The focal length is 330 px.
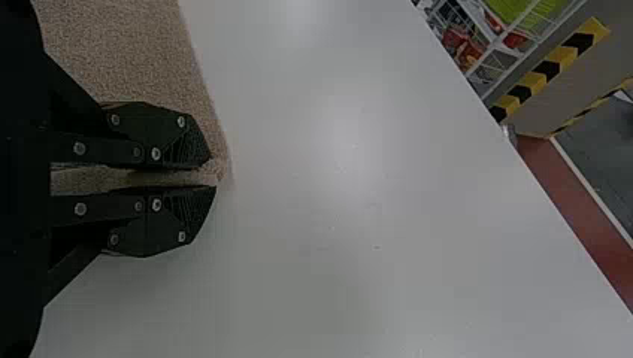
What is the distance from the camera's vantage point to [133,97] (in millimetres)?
204

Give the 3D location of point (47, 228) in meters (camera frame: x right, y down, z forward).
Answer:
(-0.077, 0.014, 0.090)

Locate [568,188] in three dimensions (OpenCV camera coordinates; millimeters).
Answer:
(1767, 79, 2302)

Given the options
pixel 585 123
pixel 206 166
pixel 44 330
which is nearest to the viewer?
pixel 44 330

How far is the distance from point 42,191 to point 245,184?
12.9 cm

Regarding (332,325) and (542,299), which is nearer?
(332,325)

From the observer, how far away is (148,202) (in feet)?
0.465

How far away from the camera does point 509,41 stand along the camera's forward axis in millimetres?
1810

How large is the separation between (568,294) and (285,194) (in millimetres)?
271

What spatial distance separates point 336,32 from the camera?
0.391 metres

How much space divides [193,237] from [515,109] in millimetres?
2433

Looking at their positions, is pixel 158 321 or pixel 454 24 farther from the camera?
pixel 454 24

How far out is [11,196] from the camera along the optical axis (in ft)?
0.276

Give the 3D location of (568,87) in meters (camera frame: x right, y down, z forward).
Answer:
(1.598, -0.587, 2.081)

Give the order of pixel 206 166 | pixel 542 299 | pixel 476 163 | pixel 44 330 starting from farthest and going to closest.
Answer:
pixel 476 163, pixel 542 299, pixel 206 166, pixel 44 330

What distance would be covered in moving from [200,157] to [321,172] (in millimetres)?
94

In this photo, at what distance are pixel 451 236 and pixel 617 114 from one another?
211.55 inches

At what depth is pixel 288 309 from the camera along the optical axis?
181 mm

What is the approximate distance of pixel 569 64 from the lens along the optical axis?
1861 mm

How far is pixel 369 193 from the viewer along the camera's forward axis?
0.259 meters

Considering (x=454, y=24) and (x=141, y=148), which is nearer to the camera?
(x=141, y=148)

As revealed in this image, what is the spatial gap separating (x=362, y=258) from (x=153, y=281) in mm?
127

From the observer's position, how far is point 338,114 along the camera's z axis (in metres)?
0.301
